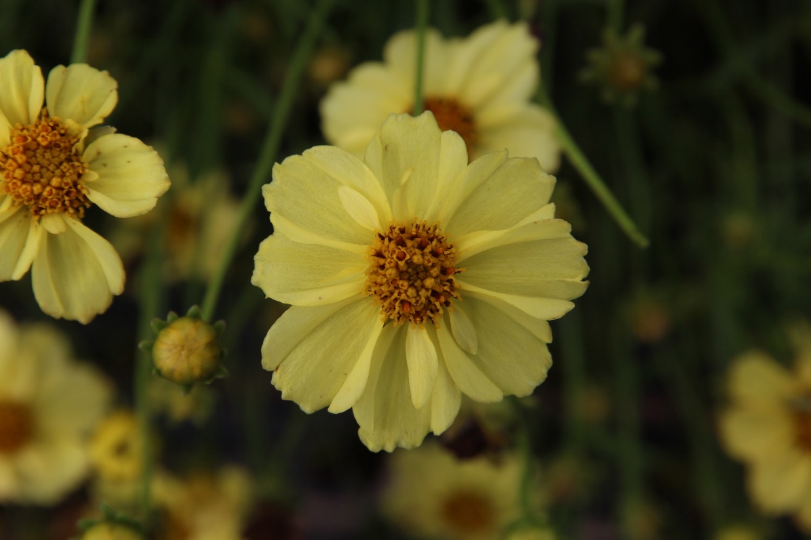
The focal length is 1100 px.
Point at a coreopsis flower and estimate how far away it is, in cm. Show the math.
Location: (413, 280)
Opposite edges: (262, 347), (563, 221)
Apparent span = sqrt((563 - 262)^2 + (347 - 221)^2) = 326 px
Physical span: about 4.1 cm
Distance = focal length * physical span / apparent span = 1100 * 4.1 / 326 = 13.8 cm
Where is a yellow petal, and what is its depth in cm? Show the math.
Location: (319, 349)
Opposite edges: (277, 387), (371, 302)
Apparent span = sqrt((371 - 277)^2 + (387 - 302)^2) = 127 px
Physical span: about 1.6 cm
Distance = focal length * physical span / apparent span = 1100 * 1.6 / 127 = 13.9 cm
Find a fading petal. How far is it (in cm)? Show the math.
Location: (390, 399)
Opposite edges: (388, 324), (390, 450)
Apparent span = sqrt((390 - 388)^2 + (450 - 324)^2) = 126 px
Physical span: about 1.6 cm
Distance = focal length * physical span / apparent span = 1100 * 1.6 / 126 = 14.0 cm
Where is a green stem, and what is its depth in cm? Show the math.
Location: (592, 178)
Opposite edges: (539, 93), (641, 246)
Apparent span = sqrt((641 - 539)^2 + (246 - 93)^2) = 184 px
Physical span: about 2.6 cm
Distance = focal length * physical span / apparent span = 1100 * 2.6 / 184 = 15.5 cm
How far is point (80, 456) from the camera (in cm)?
21.1
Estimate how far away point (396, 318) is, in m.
0.142
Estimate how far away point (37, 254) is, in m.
0.143
